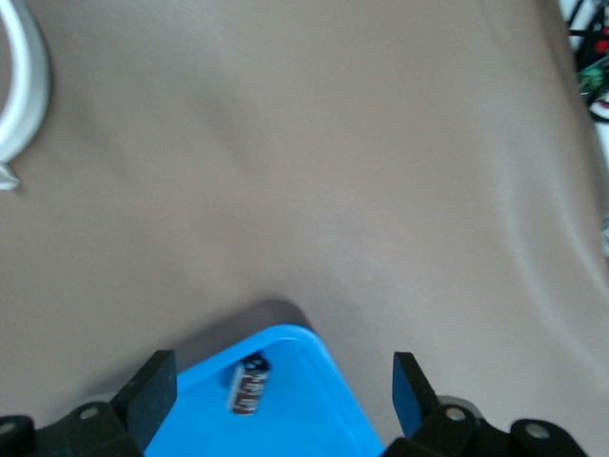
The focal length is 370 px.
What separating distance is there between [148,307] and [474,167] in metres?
0.310

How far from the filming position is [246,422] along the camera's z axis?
360 mm

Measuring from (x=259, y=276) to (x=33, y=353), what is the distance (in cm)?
20.3

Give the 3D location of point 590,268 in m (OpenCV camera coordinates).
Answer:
(0.290, 0.036, 0.375)

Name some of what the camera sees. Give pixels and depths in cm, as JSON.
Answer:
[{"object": "white hook", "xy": [20, 90], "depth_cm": 23.9}]

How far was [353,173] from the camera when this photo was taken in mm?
311

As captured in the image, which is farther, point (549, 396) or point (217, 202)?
point (549, 396)

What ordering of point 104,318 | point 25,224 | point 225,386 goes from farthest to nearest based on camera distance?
point 225,386 → point 104,318 → point 25,224

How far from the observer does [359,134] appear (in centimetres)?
30.3

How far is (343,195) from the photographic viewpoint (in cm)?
31.5

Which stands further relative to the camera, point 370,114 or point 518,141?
point 518,141

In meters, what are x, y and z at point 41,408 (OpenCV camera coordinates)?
(-0.238, 0.157, 0.327)

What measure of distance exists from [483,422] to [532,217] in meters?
0.301

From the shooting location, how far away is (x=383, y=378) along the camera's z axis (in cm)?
37.3

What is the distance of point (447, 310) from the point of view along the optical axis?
0.362 metres

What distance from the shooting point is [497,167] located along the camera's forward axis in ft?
1.081

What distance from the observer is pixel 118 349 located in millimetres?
323

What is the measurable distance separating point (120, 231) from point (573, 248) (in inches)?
16.63
